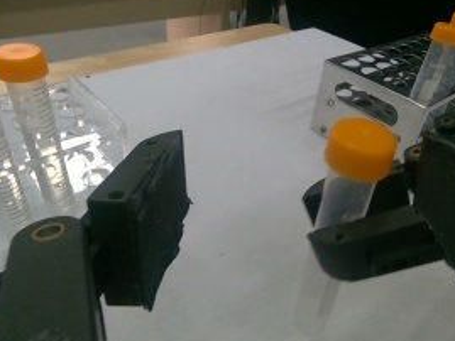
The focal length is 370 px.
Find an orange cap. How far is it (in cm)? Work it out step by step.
Location: (362, 144)
Opposite edges: (329, 139), (391, 159)
Size in the image = √((391 − 329)² + (159 − 139)²) = 65 px
True size ≈ 2.0 cm
Depth = focal length × true size / size in the image = 370 × 2.0 / 65 = 11.4 cm
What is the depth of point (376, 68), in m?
0.328
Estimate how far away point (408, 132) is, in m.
0.294
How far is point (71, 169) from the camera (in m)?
0.210
